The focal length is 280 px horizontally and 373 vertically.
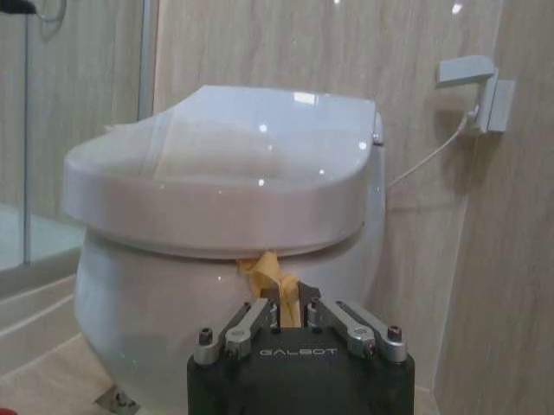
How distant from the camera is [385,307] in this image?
0.769 meters

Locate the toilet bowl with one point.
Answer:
(173, 312)

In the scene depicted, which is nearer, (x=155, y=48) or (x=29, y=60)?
(x=29, y=60)

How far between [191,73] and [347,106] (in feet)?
2.204

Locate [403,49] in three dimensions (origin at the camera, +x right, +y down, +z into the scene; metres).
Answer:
(0.341, -0.331, 0.752)

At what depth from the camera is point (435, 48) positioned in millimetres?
725

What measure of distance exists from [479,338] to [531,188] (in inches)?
10.67

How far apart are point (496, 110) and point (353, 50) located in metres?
0.371

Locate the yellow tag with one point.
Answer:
(265, 269)

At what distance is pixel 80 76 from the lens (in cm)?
80.4

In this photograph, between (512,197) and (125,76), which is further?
(125,76)

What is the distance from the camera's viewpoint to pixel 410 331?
0.757 metres

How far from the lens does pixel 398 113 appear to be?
757mm

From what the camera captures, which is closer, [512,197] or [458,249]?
[512,197]

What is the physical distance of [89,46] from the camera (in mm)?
814

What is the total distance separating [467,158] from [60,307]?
1149 mm

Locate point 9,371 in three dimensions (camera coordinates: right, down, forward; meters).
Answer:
(-0.553, 0.246, 0.571)

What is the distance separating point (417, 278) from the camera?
0.759m

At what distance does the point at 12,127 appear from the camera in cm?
64.9
